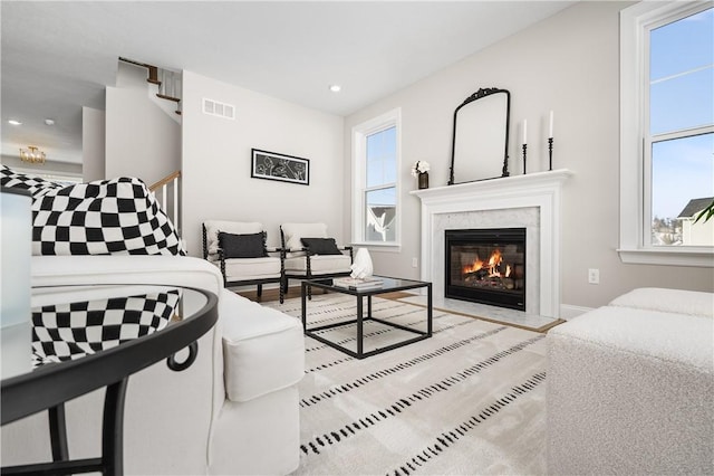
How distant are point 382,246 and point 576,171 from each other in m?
2.44

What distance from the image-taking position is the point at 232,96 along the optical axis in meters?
4.18

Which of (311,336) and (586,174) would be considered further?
(586,174)

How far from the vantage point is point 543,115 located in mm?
2916

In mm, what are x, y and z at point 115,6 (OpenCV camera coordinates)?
(-2031, -1947, 2756)

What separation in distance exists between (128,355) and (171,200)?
442 cm

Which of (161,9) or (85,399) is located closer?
(85,399)

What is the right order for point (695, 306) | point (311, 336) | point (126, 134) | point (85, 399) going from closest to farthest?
point (85, 399) → point (695, 306) → point (311, 336) → point (126, 134)

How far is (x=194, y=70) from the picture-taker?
3812 mm

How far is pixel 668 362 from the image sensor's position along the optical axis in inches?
27.4

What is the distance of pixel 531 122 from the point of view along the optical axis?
2990 mm

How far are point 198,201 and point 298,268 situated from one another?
1.48 meters

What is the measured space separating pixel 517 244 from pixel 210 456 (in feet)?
9.86

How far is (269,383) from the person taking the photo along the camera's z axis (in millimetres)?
881

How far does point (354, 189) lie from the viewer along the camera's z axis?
5082mm

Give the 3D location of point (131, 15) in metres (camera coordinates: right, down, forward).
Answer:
(-1.98, -1.95, 2.87)

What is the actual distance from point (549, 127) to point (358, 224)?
2876mm

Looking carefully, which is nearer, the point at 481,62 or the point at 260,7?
the point at 260,7

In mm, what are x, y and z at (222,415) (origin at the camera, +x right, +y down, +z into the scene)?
(-345, 453, 840)

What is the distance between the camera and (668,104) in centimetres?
237

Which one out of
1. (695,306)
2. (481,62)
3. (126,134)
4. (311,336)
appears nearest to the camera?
(695,306)

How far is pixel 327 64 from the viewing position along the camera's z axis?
3.69m

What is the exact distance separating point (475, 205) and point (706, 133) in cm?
166
